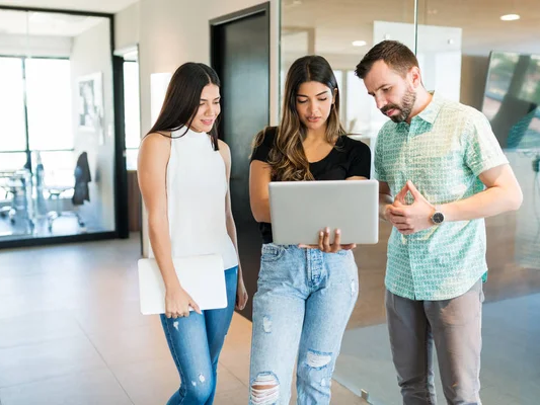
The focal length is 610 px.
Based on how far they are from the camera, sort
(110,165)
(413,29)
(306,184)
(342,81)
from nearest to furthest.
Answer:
(306,184) < (413,29) < (342,81) < (110,165)

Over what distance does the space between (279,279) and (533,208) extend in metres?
0.95

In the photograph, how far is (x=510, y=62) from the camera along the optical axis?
6.94ft

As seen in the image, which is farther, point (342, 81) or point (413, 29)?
point (342, 81)

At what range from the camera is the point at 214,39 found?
457 cm

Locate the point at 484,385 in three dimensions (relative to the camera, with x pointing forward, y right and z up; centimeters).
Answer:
(236, 83, -71)

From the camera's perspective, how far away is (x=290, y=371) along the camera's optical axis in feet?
6.19

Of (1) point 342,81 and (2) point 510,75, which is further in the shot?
(1) point 342,81

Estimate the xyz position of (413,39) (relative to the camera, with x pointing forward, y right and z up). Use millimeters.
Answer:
(2607, 615, 695)

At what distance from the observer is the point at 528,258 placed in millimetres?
2156

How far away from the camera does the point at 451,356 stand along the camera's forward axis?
6.25ft

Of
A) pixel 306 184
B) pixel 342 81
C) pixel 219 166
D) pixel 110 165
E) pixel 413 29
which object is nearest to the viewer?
pixel 306 184

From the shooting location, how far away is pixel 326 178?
188 centimetres

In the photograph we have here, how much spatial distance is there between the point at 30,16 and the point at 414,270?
6.59 meters

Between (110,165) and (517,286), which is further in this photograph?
(110,165)

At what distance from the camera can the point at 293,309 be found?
6.06 ft

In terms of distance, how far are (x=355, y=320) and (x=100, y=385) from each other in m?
1.42

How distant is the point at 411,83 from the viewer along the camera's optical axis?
6.17 feet

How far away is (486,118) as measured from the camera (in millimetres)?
2012

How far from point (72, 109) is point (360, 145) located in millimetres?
6327

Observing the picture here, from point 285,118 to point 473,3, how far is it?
94 centimetres

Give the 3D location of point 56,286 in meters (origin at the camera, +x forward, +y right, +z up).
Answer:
(5.42, -1.89, -0.74)

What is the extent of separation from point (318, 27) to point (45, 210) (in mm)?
5193
